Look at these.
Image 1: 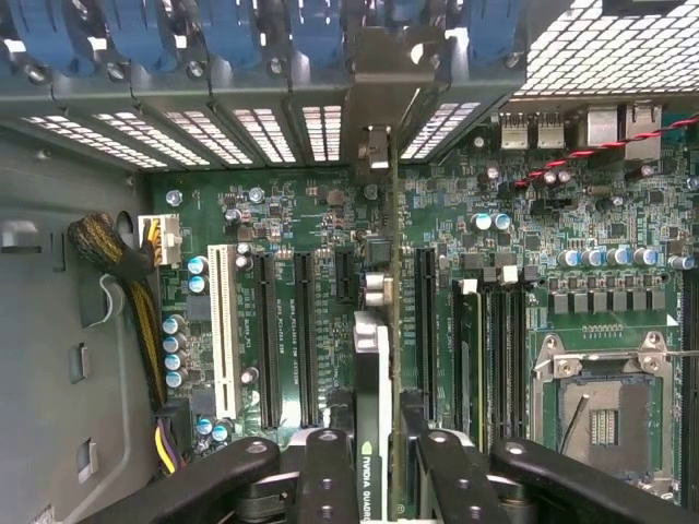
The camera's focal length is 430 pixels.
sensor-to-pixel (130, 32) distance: 96 millimeters.
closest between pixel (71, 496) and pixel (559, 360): Pixel (71, 496).
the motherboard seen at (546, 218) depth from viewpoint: 224 millimeters.
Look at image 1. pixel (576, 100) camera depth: 187 millimeters.
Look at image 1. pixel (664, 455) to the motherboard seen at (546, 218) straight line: 146 millimeters.
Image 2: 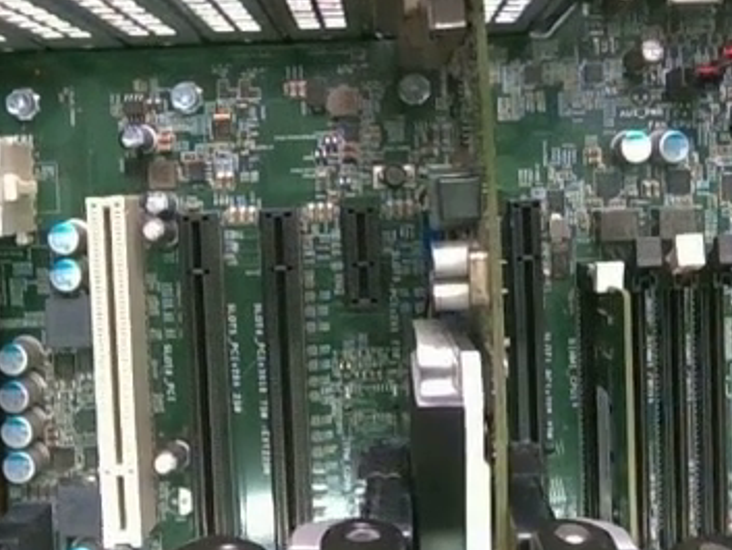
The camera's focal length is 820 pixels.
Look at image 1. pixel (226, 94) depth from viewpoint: 113 millimeters.
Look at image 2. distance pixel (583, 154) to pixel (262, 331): 95 millimeters.
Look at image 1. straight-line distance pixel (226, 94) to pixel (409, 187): 126 millimeters.
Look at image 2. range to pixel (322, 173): 211 millimeters.
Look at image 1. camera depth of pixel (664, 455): 232 millimeters.
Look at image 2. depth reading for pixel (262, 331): 215 millimeters.
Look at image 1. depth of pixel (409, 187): 222 millimeters.
